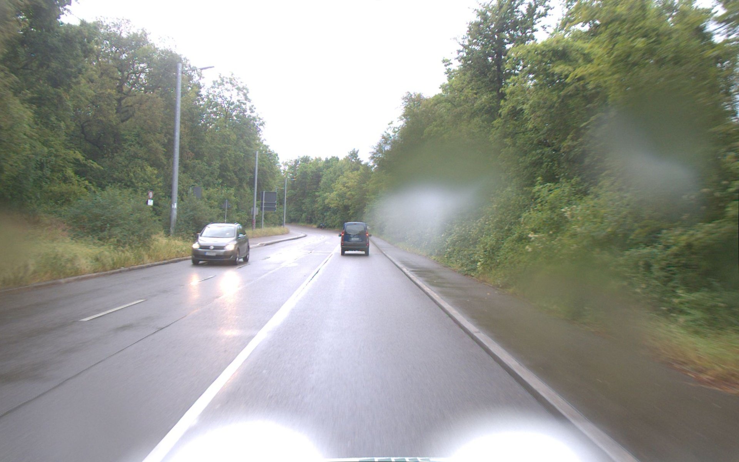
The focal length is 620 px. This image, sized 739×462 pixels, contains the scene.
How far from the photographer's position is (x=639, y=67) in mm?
10357

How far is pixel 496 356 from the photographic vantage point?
24.7 ft

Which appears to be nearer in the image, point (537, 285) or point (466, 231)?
point (537, 285)

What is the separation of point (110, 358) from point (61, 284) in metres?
9.39

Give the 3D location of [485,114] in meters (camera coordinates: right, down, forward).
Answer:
(3.77, -3.66, 21.23)

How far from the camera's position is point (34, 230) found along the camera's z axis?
28.7 metres

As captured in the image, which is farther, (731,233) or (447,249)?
(447,249)

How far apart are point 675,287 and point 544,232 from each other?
5341 millimetres

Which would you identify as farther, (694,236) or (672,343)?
(694,236)

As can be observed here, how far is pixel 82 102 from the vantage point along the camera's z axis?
4504 cm

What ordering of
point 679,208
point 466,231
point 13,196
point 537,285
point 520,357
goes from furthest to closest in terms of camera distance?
point 13,196 → point 466,231 → point 537,285 → point 679,208 → point 520,357

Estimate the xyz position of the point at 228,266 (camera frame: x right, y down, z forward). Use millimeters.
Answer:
(-5338, 1365, 22564)

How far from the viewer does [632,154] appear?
10554 millimetres

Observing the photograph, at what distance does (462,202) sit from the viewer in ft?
83.7

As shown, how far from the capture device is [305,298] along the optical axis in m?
12.9

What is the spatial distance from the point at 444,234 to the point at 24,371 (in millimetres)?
21352

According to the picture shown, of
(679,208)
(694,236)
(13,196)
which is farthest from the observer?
(13,196)

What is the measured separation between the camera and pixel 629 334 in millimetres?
8440

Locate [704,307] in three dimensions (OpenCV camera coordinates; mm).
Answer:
(4000, 934, 7553)

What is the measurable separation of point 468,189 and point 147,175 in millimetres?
28042

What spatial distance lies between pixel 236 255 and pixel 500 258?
40.8ft

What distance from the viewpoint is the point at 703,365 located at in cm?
654

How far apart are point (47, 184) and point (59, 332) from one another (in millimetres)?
26221
